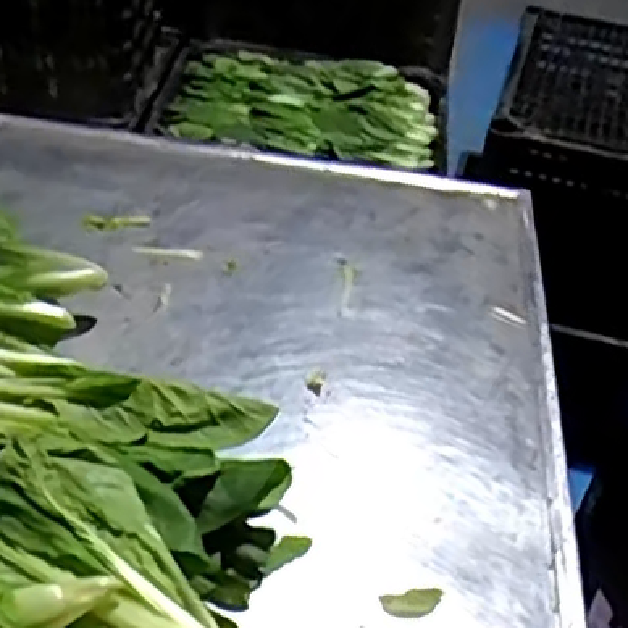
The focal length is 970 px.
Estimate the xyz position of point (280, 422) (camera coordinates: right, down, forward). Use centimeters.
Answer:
(-2.0, 6.4, 58.0)

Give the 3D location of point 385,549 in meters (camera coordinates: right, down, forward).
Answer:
(0.037, 0.125, 0.522)

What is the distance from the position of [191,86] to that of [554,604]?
1.17 metres

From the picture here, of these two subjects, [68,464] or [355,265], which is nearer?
[68,464]

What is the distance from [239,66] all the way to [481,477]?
3.754ft

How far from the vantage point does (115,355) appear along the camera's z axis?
0.63 m

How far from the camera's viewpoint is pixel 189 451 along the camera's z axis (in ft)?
1.66

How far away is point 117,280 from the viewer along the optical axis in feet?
2.18

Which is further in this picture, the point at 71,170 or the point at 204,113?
the point at 204,113

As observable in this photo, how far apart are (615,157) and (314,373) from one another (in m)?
0.72

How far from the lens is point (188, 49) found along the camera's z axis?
159.1 centimetres

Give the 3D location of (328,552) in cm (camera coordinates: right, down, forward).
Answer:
(0.7, 12.6, 51.7)

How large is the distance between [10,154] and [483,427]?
1.444ft

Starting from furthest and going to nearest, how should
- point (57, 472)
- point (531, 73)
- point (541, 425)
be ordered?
point (531, 73), point (541, 425), point (57, 472)

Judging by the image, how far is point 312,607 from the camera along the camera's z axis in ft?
1.62

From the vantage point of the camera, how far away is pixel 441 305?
674 millimetres

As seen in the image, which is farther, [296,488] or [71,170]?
[71,170]

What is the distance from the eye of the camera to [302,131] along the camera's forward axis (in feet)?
4.64

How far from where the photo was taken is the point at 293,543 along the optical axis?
0.52 metres

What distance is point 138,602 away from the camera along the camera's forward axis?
1.387 feet

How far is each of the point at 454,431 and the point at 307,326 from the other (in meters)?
0.12

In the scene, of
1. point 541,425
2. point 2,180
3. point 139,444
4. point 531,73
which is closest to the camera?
point 139,444

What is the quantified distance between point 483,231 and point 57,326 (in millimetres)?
331
